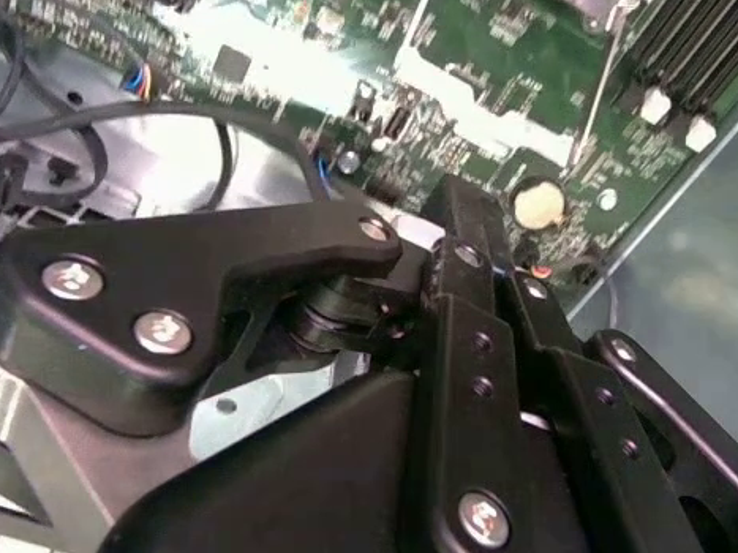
In this image, the depth of the spot at (515,526) is roughly 6.6 centimeters.
In this image, the depth of the spot at (245,144) is roughly 25.0 centimeters.
Relative to the camera, the spot at (669,424) sits at a depth of 10.7 centimeters.
Between the spot at (460,26) and the spot at (59,264), the one lying at greater depth is the spot at (460,26).
The distance from the camera to the spot at (37,278) is 7.2 centimeters.
